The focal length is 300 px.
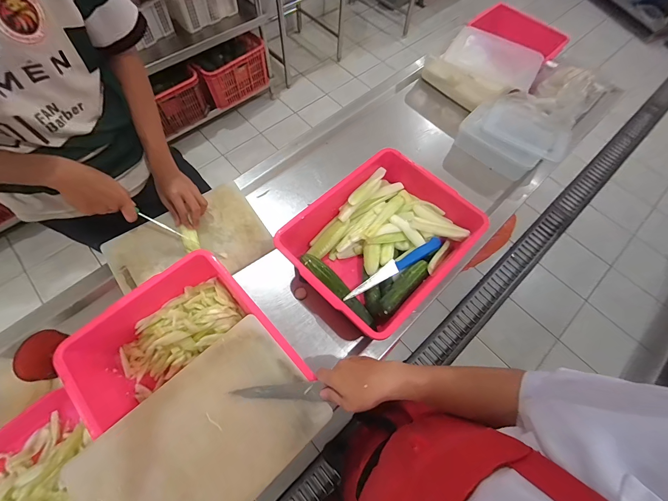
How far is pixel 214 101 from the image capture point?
5.955ft

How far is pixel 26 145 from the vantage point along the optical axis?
555 millimetres

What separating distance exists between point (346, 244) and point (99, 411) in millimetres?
560

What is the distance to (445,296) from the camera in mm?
1589

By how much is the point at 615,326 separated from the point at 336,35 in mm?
2617

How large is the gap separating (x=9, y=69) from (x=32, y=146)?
0.441 feet

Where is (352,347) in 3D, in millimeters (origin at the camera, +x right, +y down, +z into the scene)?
(43, 223, 689)

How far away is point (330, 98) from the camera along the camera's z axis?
7.157ft

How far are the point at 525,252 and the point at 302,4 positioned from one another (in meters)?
2.413

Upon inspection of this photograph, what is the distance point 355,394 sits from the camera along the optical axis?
44.6 cm

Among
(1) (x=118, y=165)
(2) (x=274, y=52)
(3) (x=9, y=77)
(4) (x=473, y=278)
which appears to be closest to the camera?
(3) (x=9, y=77)

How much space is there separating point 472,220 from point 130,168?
831 mm

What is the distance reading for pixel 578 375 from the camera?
0.343 meters

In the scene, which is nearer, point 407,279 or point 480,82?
point 407,279

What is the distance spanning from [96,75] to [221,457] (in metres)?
0.741

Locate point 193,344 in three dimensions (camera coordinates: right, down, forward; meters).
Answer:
(-0.292, 0.196, 0.619)

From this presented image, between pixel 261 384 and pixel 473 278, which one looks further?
pixel 473 278

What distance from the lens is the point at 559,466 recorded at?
0.205 meters

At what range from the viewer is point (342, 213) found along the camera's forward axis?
0.731 metres

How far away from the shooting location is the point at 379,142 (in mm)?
955

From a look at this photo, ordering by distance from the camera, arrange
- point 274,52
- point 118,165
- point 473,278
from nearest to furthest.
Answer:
point 118,165
point 473,278
point 274,52

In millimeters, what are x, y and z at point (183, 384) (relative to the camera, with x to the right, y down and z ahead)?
(-252, 223, 500)
